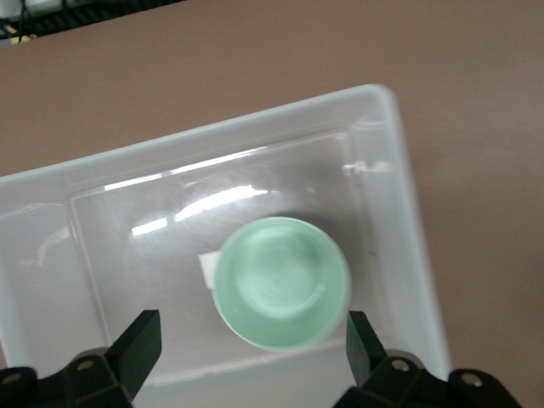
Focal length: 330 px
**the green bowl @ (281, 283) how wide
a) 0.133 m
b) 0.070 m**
a

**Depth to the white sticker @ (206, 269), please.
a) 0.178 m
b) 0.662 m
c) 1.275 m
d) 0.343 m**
d

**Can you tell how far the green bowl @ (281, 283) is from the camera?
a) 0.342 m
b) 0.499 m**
a

